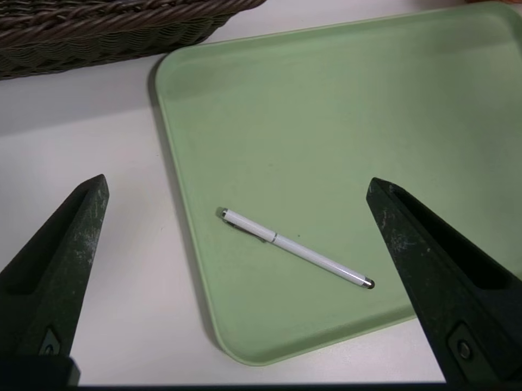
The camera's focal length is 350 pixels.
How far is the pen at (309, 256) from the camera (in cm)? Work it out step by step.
True size ≈ 14.0 cm
Edge pixels: (219, 212), (373, 287)
Apparent size = √((373 − 219)² + (287 − 212)²) = 171 px
Depth = focal length × true size / apparent size = 350 × 14.0 / 171 = 28.7 cm
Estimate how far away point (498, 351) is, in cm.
6.8
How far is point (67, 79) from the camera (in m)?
0.300
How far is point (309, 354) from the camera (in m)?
0.276
